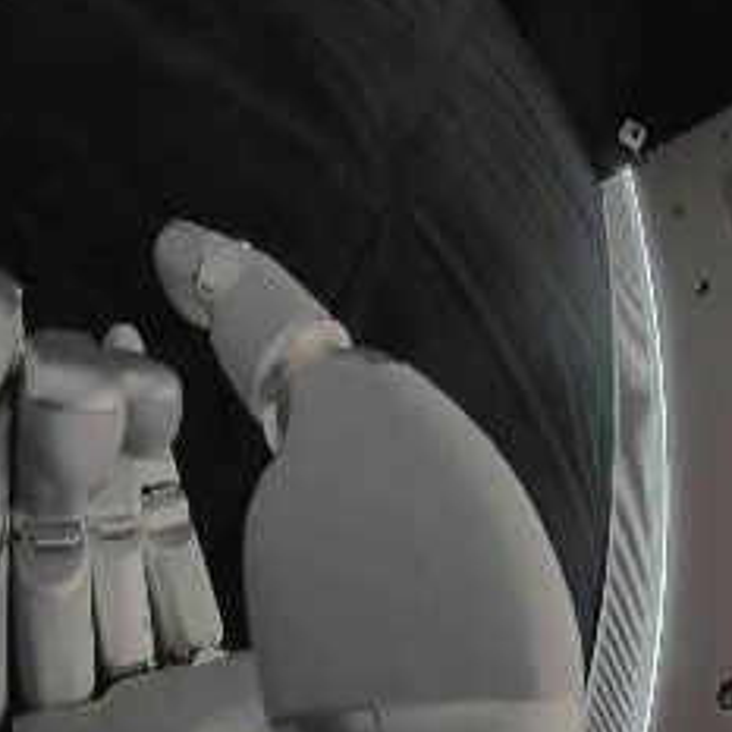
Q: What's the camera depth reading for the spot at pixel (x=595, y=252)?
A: About 207cm.
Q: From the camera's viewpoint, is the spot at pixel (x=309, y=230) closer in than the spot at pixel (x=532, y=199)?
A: Yes.
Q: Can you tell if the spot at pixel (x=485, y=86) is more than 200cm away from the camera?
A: No.
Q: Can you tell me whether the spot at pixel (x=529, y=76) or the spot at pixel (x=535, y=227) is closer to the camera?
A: The spot at pixel (x=535, y=227).
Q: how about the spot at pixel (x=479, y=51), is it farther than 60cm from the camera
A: Yes.
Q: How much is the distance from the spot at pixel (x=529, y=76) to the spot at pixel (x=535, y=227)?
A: About 82cm.
